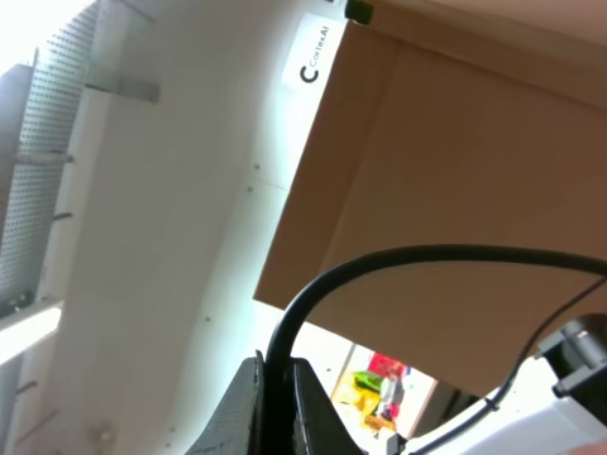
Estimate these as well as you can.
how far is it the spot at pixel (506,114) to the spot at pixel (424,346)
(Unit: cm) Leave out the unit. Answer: 55.7
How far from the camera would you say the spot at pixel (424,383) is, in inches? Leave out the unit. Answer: 86.9
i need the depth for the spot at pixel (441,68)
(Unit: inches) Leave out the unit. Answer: 35.8
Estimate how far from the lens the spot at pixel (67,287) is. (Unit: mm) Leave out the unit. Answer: 2606
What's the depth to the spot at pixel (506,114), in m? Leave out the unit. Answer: 0.903
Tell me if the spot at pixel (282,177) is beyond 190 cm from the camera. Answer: yes
